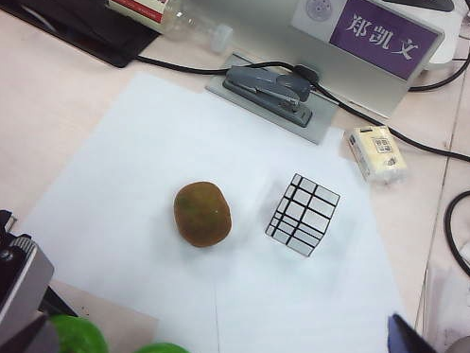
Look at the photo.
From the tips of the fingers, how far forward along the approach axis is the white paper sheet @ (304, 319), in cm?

roughly 23.6 centimetres

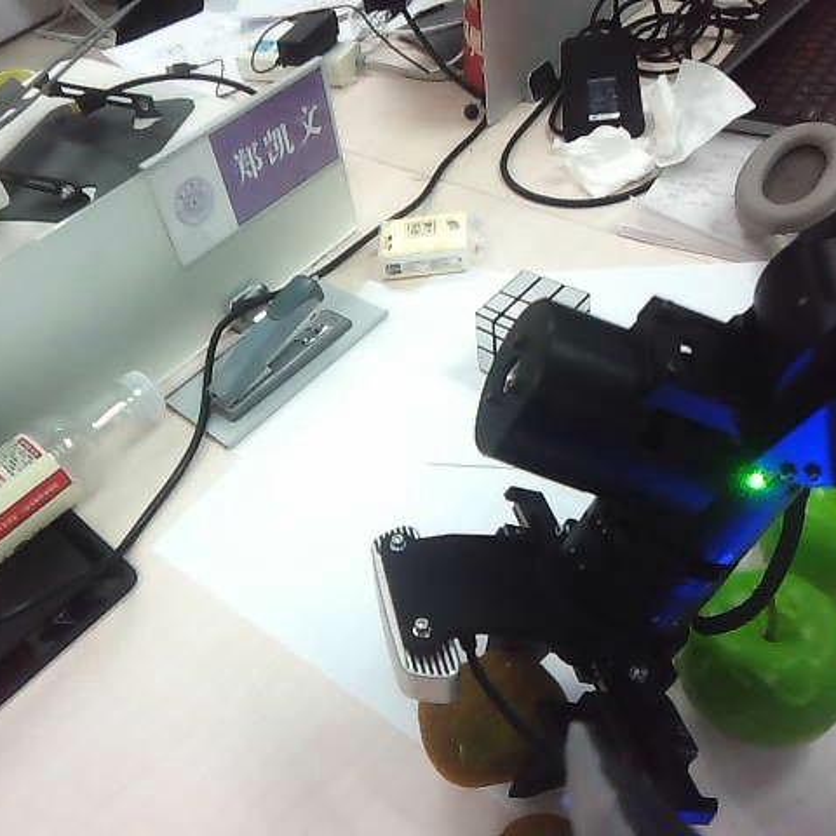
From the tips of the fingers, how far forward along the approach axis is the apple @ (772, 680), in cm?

roughly 19.1 centimetres

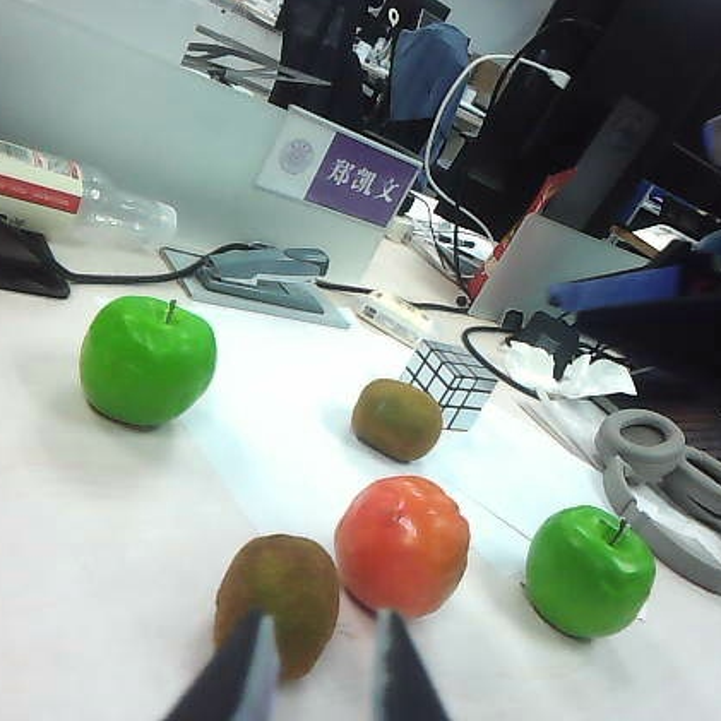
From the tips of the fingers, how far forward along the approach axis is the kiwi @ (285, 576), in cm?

roughly 19.1 centimetres

